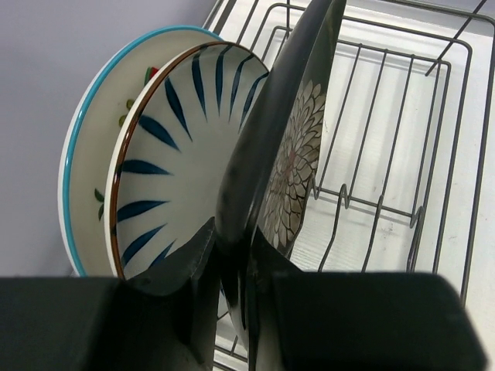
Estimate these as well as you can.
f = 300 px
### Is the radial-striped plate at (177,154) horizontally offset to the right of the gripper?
No

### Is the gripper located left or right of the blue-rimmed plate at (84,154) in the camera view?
right

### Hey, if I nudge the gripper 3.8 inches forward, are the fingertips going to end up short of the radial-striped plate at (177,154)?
No

